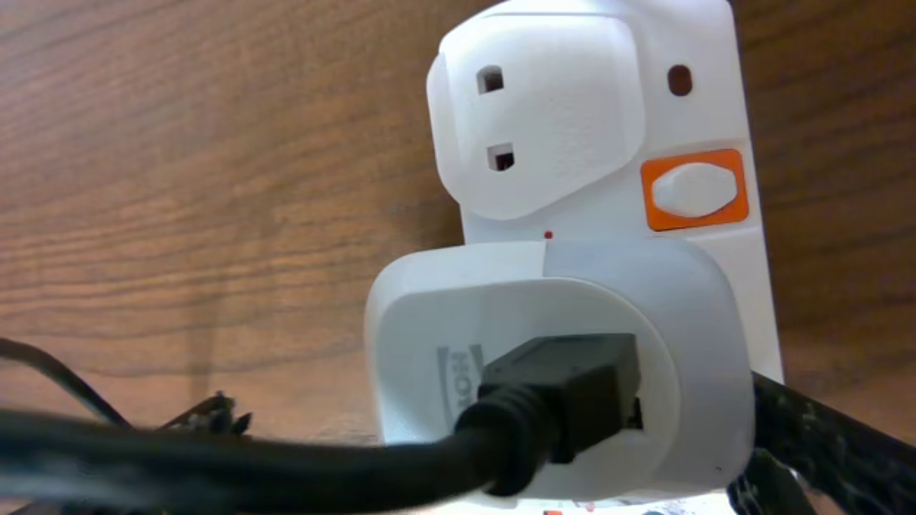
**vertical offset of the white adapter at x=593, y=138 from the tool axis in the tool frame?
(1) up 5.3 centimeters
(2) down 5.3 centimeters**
1

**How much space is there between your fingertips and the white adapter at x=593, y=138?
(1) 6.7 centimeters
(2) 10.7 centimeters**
1

